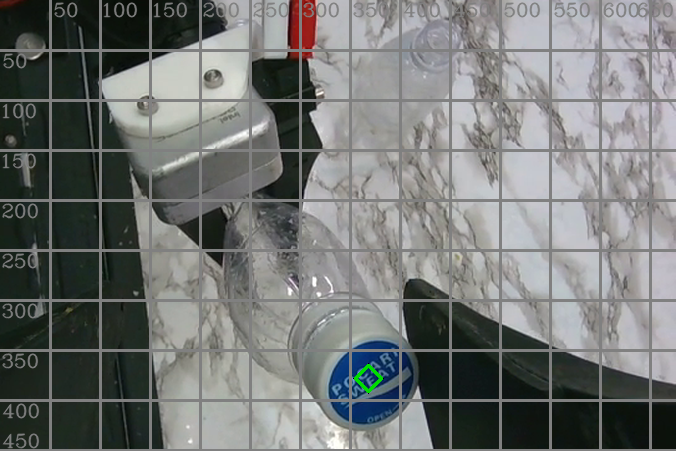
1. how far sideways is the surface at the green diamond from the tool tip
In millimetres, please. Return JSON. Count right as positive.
{"right_mm": 29}
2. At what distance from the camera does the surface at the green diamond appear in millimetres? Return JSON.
{"result_mm": 127}
